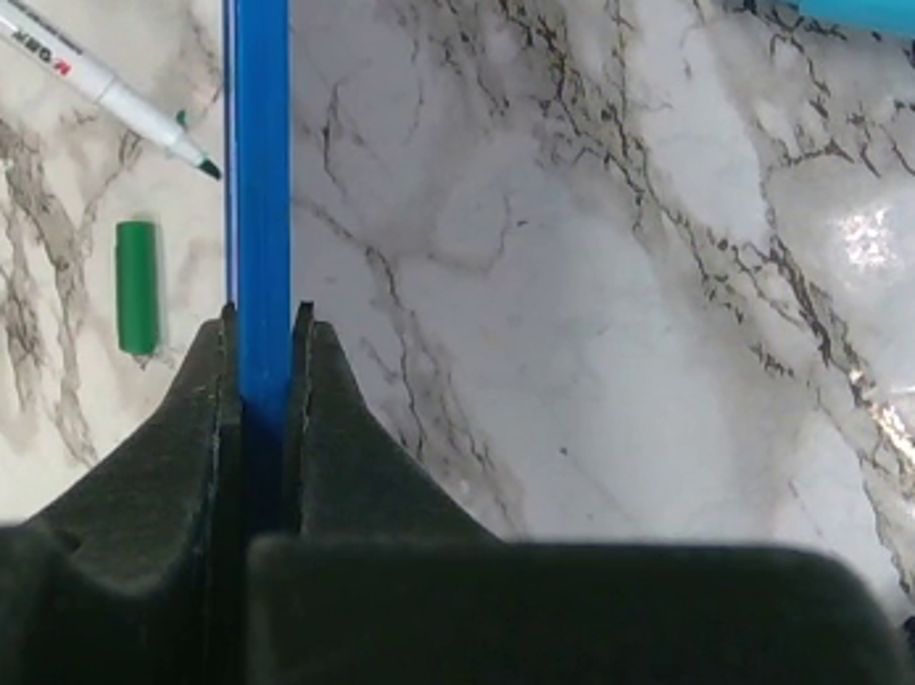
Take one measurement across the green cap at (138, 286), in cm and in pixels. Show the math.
Real span: about 4.2 cm
Opposite edges: (138, 222), (138, 354)
Span in the image = 354 - 222 = 132 px
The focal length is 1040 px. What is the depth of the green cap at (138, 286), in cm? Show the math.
Depth = focal length * real span / span in the image = 1040 * 4.2 / 132 = 33.1 cm
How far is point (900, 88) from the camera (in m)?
0.248
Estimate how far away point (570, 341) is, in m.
0.283
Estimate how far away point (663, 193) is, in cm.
27.1
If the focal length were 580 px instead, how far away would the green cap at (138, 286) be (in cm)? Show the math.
Depth = focal length * real span / span in the image = 580 * 4.2 / 132 = 18.5 cm
